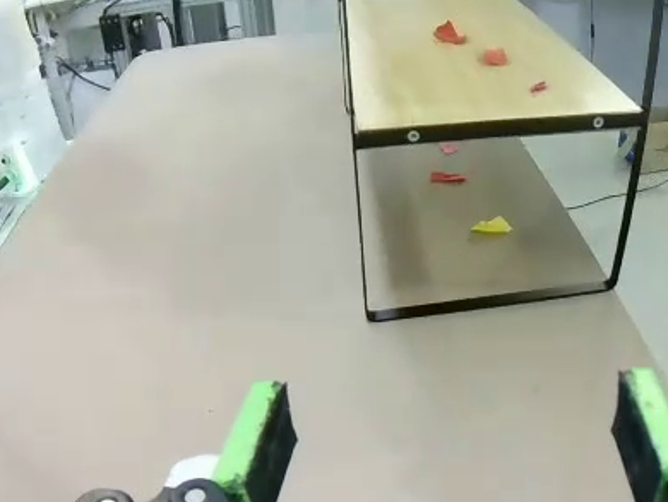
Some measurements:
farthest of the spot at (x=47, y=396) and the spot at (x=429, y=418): The spot at (x=47, y=396).
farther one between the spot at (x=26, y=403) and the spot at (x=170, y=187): The spot at (x=170, y=187).
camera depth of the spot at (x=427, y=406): 39.0 centimeters.
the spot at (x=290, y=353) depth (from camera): 45.5 centimeters.
